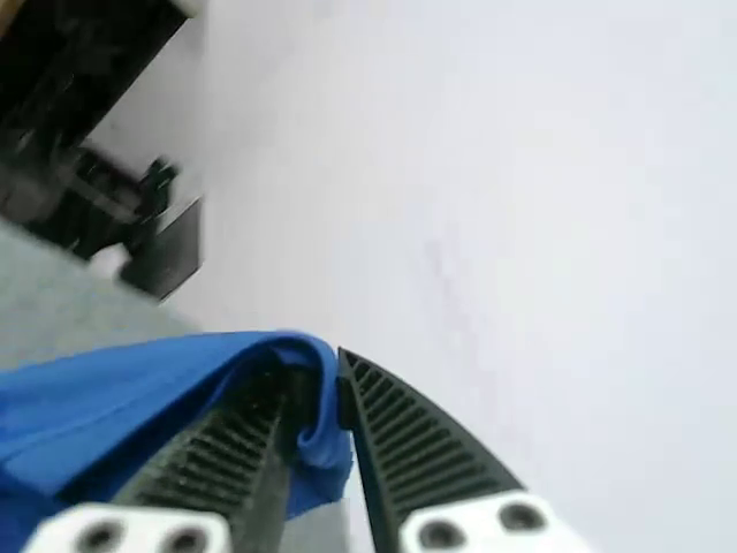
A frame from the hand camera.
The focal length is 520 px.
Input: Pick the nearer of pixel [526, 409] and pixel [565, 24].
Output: pixel [526, 409]
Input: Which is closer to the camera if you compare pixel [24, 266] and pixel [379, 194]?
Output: pixel [24, 266]
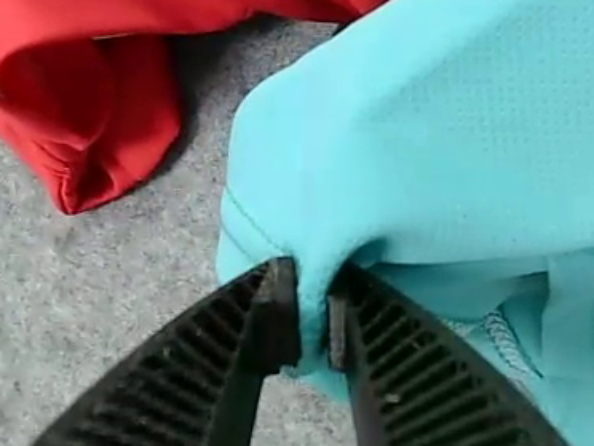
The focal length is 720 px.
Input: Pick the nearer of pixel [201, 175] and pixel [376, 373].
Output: pixel [376, 373]
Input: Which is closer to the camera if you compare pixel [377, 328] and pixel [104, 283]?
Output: pixel [377, 328]
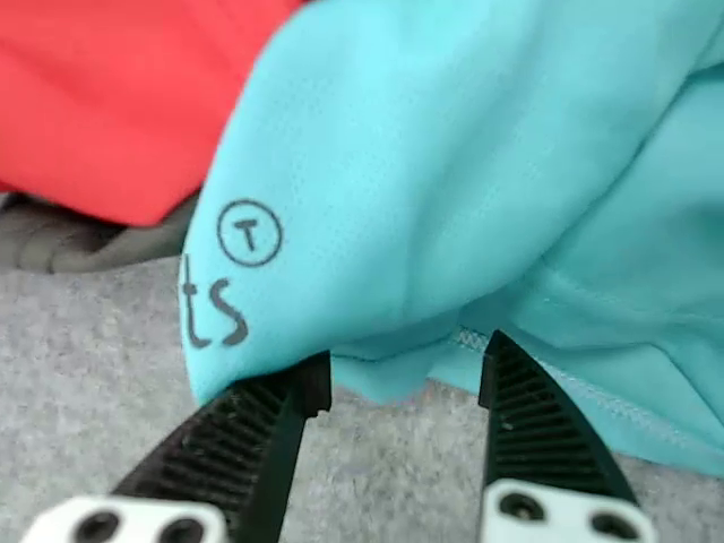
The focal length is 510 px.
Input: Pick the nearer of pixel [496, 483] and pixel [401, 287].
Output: pixel [496, 483]
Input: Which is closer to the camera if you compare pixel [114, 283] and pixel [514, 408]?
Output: pixel [514, 408]
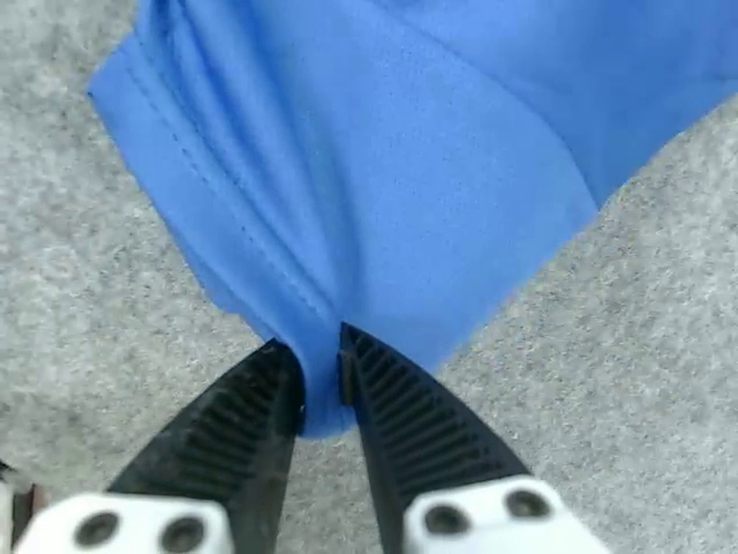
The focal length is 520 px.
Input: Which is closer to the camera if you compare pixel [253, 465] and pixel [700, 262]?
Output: pixel [253, 465]
